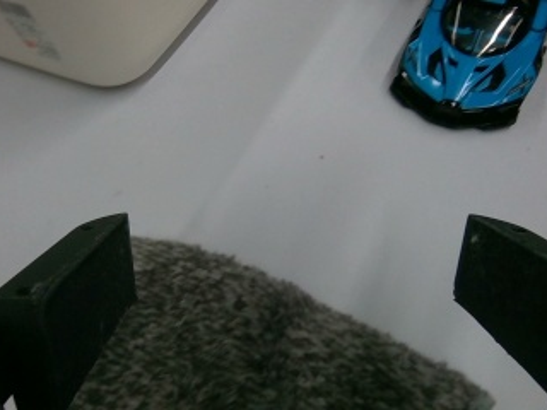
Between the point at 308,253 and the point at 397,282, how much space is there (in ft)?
0.14

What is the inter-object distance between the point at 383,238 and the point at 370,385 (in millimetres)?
66

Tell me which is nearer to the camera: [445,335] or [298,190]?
[445,335]

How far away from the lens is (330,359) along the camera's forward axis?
0.14 meters

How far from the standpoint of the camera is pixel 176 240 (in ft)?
0.61

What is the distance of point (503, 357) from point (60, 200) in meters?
0.23

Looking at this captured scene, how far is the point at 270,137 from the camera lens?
211mm

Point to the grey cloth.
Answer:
(258, 340)

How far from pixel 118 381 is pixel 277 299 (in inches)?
2.76

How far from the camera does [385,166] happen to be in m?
0.20

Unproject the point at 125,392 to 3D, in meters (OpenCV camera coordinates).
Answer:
(-0.057, 0.073, 0.141)

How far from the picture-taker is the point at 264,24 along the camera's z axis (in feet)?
0.85

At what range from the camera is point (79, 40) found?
0.637 ft

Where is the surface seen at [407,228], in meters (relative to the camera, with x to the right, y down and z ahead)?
(0.064, 0.011, 0.179)

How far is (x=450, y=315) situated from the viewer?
15.9cm

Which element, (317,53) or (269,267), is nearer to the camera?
(269,267)

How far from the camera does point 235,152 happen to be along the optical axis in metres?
0.21

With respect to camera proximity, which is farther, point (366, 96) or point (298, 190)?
point (366, 96)
